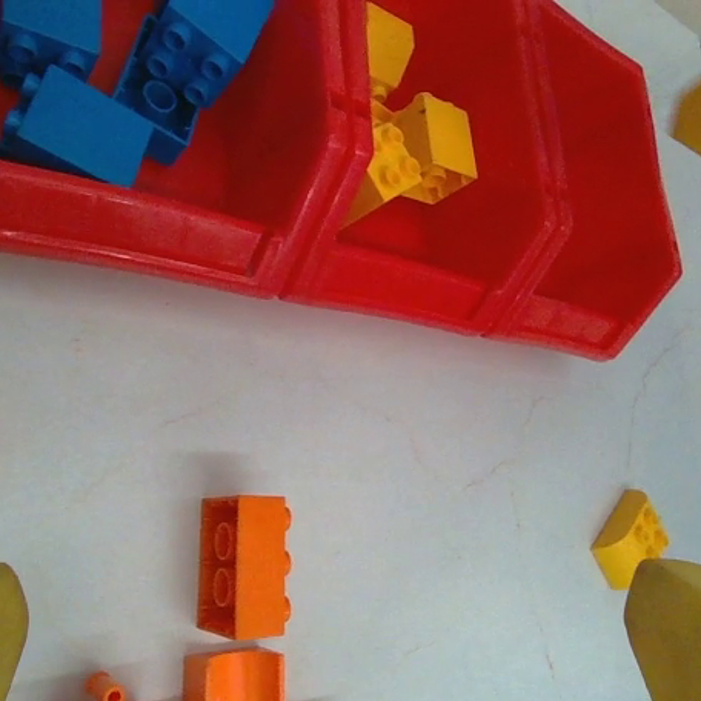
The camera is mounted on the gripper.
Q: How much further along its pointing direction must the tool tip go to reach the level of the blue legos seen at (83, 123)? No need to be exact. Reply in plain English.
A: Looking down the gripper's axis, the fingertips are behind the blue legos seen at (83, 123) by 15 centimeters.
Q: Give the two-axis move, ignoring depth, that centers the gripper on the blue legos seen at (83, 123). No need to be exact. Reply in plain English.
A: The alignment correction needed for the blue legos seen at (83, 123) in the end effector's frame is 8 centimeters to the left and 6 centimeters up.
